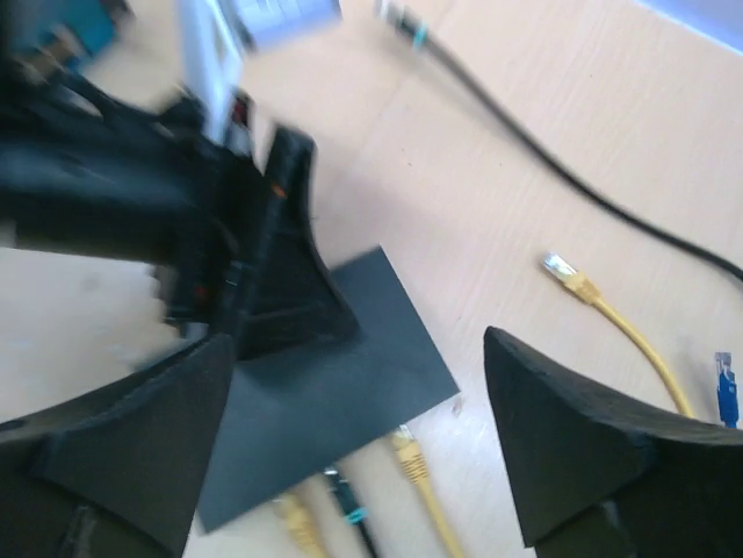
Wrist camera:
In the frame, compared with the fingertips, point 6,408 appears lower.
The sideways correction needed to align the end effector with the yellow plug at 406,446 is 2.5 centimeters to the right.
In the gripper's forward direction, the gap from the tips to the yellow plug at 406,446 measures 2.0 centimeters.
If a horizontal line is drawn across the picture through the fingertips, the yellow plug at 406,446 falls below it.
